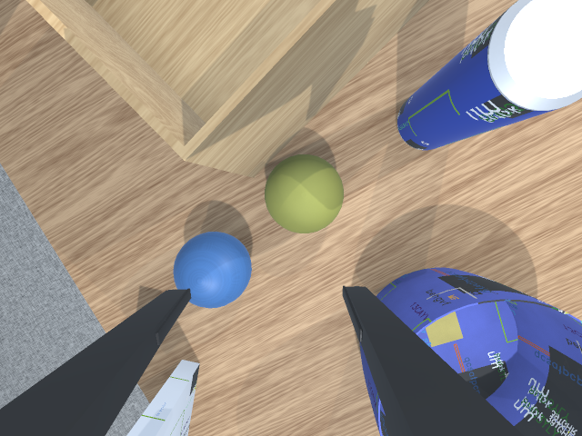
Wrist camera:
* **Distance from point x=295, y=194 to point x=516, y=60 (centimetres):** 13.6 centimeters
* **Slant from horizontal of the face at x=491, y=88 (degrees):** 89 degrees
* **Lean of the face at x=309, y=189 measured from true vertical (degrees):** 80 degrees
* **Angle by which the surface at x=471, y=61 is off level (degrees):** 90 degrees
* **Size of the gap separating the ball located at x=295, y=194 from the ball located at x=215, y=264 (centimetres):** 3.7 centimeters
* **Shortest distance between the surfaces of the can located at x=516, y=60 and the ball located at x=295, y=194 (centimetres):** 7.0 centimeters
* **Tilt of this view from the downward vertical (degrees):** 6 degrees
